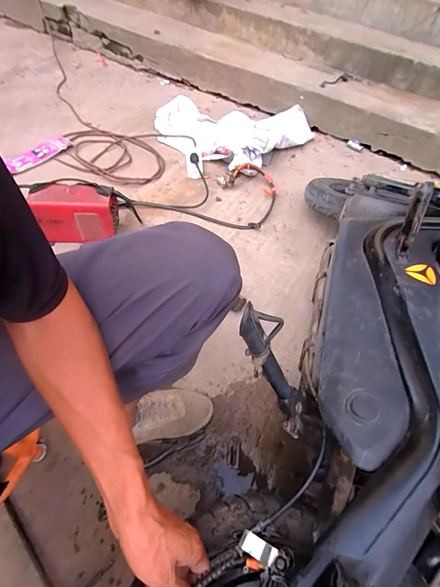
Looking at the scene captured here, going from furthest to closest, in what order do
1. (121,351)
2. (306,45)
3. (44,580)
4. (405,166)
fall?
(306,45) > (405,166) > (44,580) > (121,351)

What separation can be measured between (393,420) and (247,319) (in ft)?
0.810

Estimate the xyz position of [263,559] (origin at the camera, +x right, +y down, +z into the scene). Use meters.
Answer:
(0.050, 0.310, 0.366)

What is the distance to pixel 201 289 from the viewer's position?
0.359m

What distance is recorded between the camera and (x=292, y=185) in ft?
4.006

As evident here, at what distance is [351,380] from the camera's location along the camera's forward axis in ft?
1.535

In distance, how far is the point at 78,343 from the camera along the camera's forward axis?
328 millimetres

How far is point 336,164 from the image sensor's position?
1.365 meters

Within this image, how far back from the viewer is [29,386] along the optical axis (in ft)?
1.305

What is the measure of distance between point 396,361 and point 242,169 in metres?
0.913

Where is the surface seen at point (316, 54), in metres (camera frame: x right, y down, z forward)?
(0.482, -1.191, 1.565)

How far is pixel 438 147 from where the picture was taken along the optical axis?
1304mm

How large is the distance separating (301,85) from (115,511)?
68.17 inches

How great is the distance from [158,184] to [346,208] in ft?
2.225

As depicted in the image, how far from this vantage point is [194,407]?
68.7 cm

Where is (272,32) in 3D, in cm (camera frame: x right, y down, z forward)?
(26.8, -132.6, 159.3)

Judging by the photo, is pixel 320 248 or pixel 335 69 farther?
pixel 335 69

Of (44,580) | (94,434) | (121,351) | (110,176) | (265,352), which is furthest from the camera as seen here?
(110,176)

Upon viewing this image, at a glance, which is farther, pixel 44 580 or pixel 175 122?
pixel 175 122

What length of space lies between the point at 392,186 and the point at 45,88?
5.457 ft

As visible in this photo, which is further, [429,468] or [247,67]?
[247,67]

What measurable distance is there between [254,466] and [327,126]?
149.4 centimetres

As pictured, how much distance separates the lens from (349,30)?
1.587 meters
